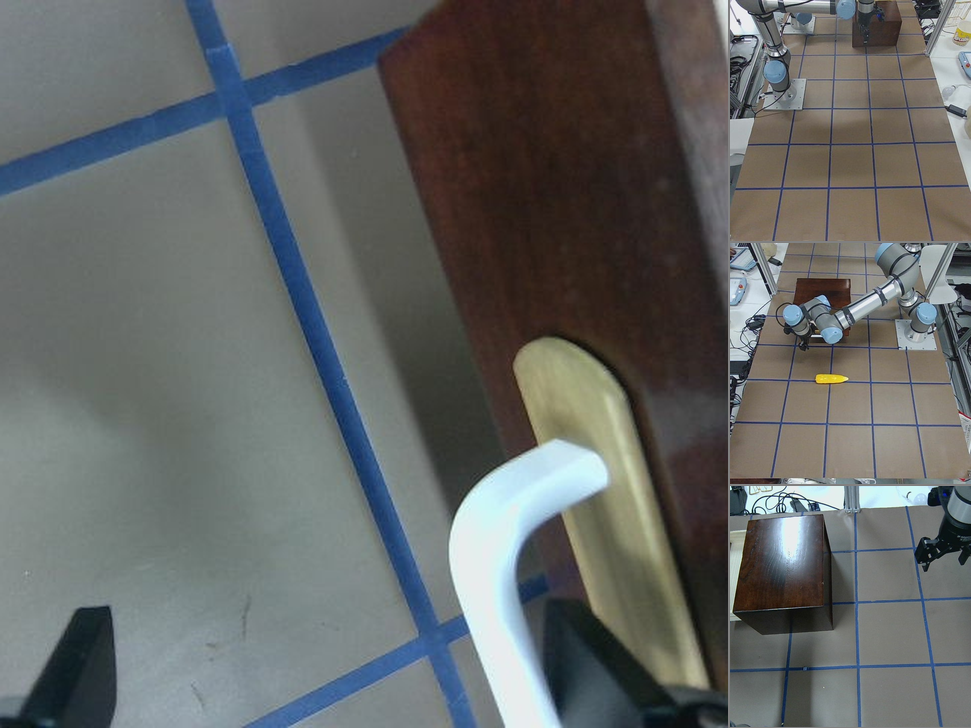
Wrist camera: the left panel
What left/right and up/down correction puts the handle at 505,586 dead ahead of the jaws? The offset is 32 mm right and 20 mm up.
From this vantage point, how far off is the handle at 505,586? Its depth is about 130 mm.
